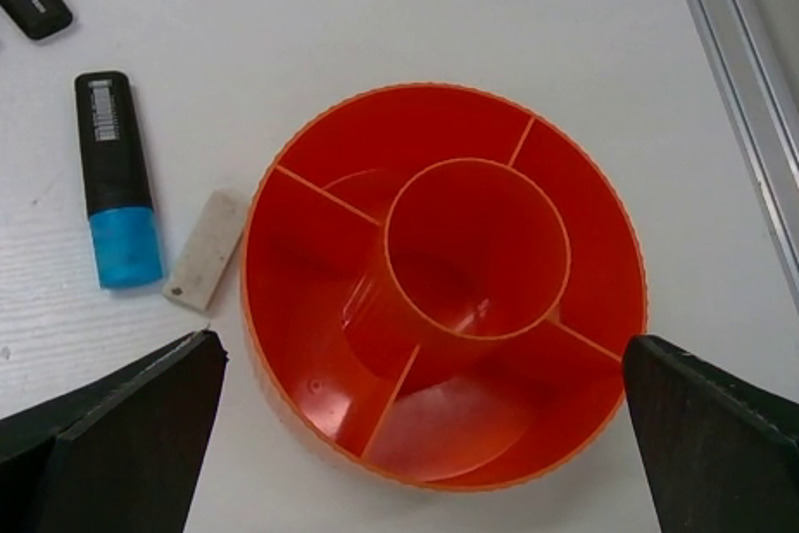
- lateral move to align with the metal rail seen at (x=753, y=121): Right: 216 millimeters
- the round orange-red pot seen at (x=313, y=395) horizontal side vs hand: Left
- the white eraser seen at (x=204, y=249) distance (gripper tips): 181 millimeters
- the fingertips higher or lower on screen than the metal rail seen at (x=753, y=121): Lower
